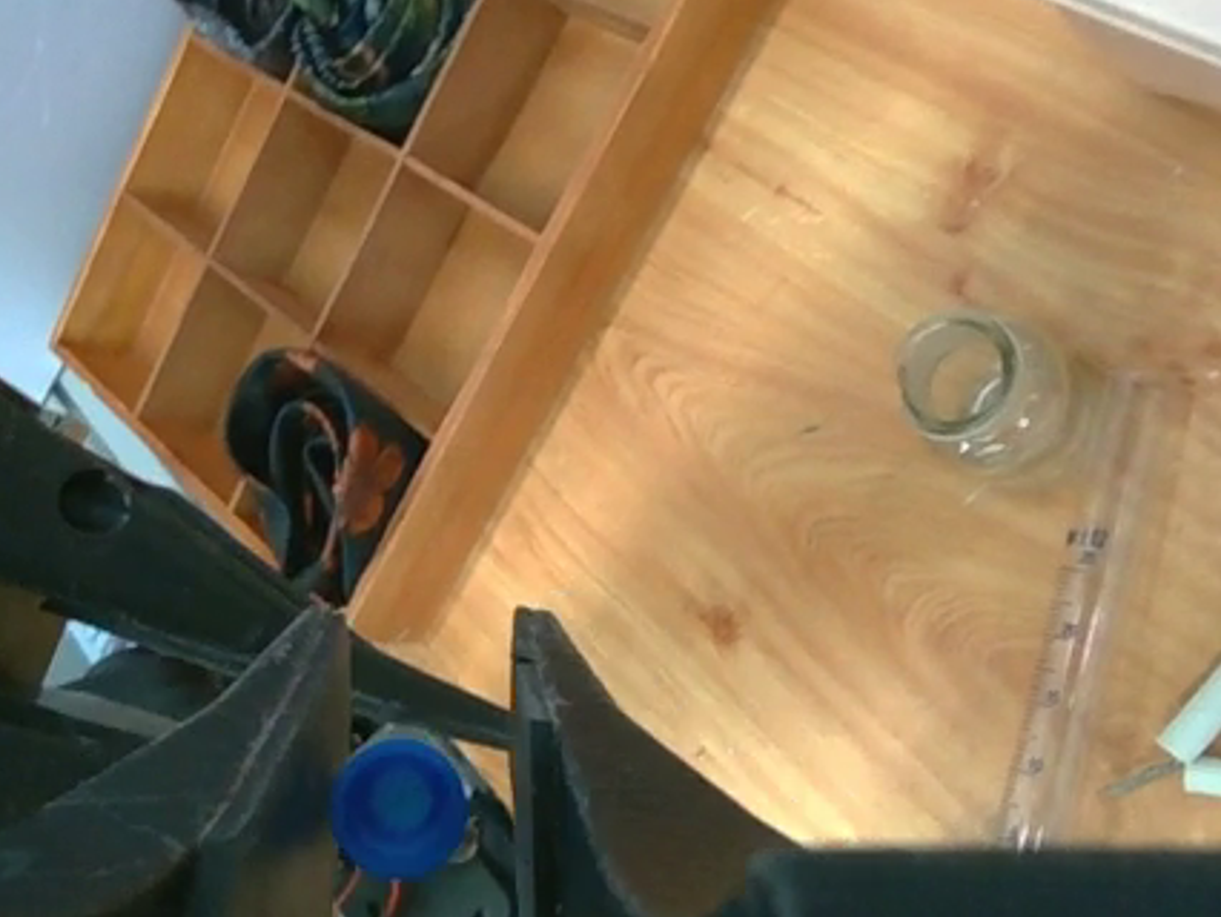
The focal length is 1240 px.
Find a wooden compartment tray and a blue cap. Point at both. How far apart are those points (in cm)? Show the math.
Wooden compartment tray: pixel (425, 170), depth ≈ 49.0 cm
Blue cap: pixel (396, 803), depth ≈ 12.9 cm
Offset across the image ≈ 15.6 cm
Depth offset = 49.0 − 12.9 = 36.1 cm
Straight-line distance = √(offset across the image² + depth offset²) = √(15.6² + 36.1²) = 39.3 cm
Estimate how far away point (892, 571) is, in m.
0.406
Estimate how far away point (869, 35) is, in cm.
43.3
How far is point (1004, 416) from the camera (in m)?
0.318
